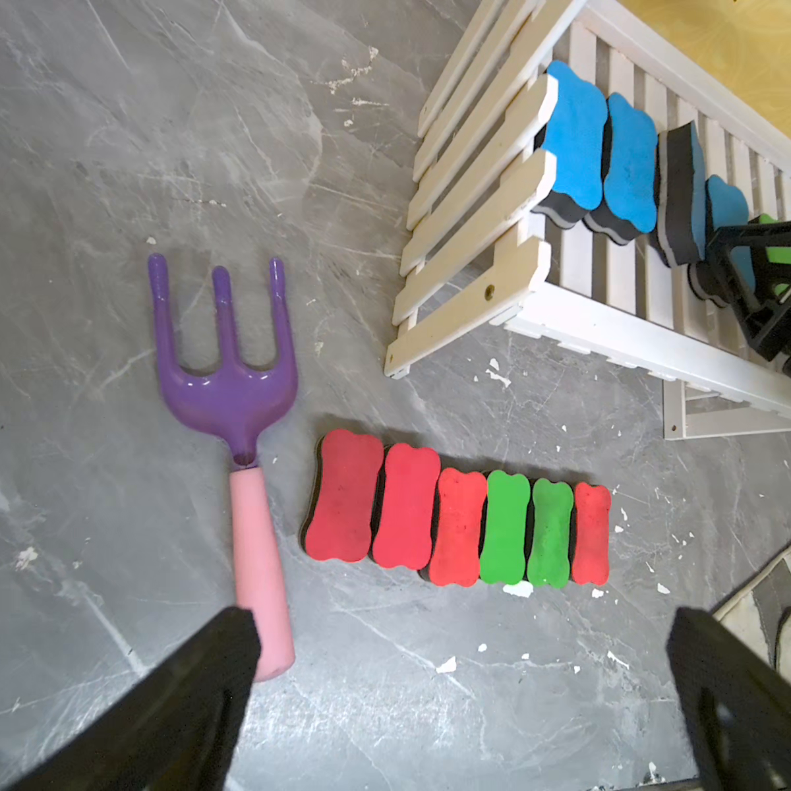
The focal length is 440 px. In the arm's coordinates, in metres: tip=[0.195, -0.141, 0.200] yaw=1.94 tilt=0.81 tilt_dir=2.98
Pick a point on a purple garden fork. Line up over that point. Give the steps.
Purple garden fork: pixel (231, 402)
Spot straight below the gripper: (308, 541)
Error right in the image ≈ -0.046 m
Error up in the image ≈ 0.073 m
Image right, in the arm's axes = (cos(yaw), sin(yaw)) = (cos(1.94), sin(1.94)) = (-0.361, 0.933)
Image up, in the arm's axes = (-sin(yaw), cos(yaw)) = (-0.933, -0.361)
Move = error right × image right + error up × image up = -0.046 × (-0.361, 0.933) + 0.073 × (-0.933, -0.361) = (-0.052, -0.069) m
Target = tip + move = (0.195, -0.141) + (-0.052, -0.069) = (0.143, -0.210) m
Length of the move = √((-0.052)² + (-0.069)²) = 0.086 m
Lined up already (within 0.02 m)? 0.086 ≥ 0.02, so no
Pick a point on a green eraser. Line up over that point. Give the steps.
Green eraser: pixel (552, 496)
Spot straight below the gripper: (308, 541)
Error right in the image ≈ 0.177 m
Error up in the image ≈ 0.022 m
Image right, in the arm's axes = (cos(yaw), sin(yaw)) = (cos(1.94), sin(1.94)) = (-0.361, 0.933)
Image up, in the arm's axes = (-sin(yaw), cos(yaw)) = (-0.933, -0.361)
Move = error right × image right + error up × image up = 0.177 × (-0.361, 0.933) + 0.022 × (-0.933, -0.361) = (-0.084, 0.157) m
Target = tip + move = (0.195, -0.141) + (-0.084, 0.157) = (0.111, 0.016) m
Length of the move = √((-0.084)² + 0.157²) = 0.178 m
Lined up already (within 0.02 m)? 0.178 ≥ 0.02, so no
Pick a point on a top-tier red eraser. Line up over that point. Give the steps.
Top-tier red eraser: pixel (592, 498)
Spot straight below the gripper: (308, 541)
Error right in the image ≈ 0.216 m
Error up in the image ≈ 0.020 m
Image right, in the arm's axes = (cos(yaw), sin(yaw)) = (cos(1.94), sin(1.94)) = (-0.361, 0.933)
Image up, in the arm's axes = (-sin(yaw), cos(yaw)) = (-0.933, -0.361)
Move = error right × image right + error up × image up = 0.216 × (-0.361, 0.933) + 0.020 × (-0.933, -0.361) = (-0.097, 0.194) m
Target = tip + move = (0.195, -0.141) + (-0.097, 0.194) = (0.098, 0.053) m
Length of the move = √((-0.097)² + 0.194²) = 0.217 m
Lined up already (within 0.02 m)? 0.217 ≥ 0.02, so no
